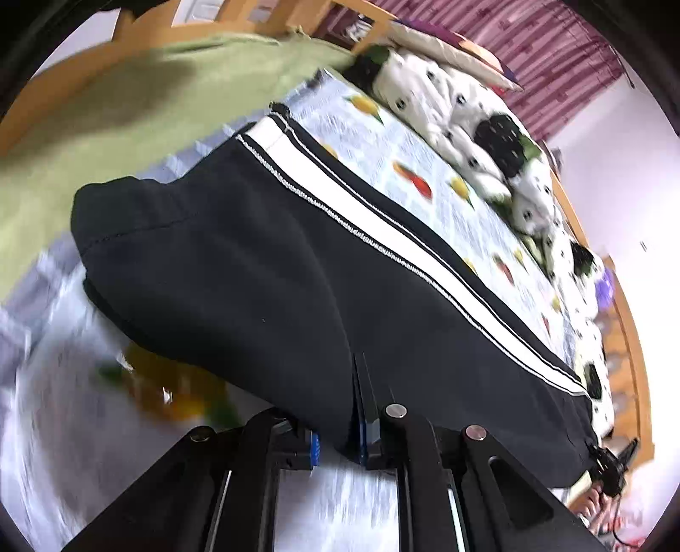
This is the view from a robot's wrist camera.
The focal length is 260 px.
Query: distance from camera to the point at (x=225, y=105) in centimetres?
Result: 21.0
Query: distance from camera to the point at (x=531, y=147) in centimetres?
Result: 44.1
Query: distance from camera to the point at (x=485, y=120) in centimetres?
Result: 43.3
Query: distance from camera to the point at (x=206, y=232) in centimetres?
Result: 13.1
Query: distance from camera to the point at (x=463, y=117) in centimetres?
Result: 45.5
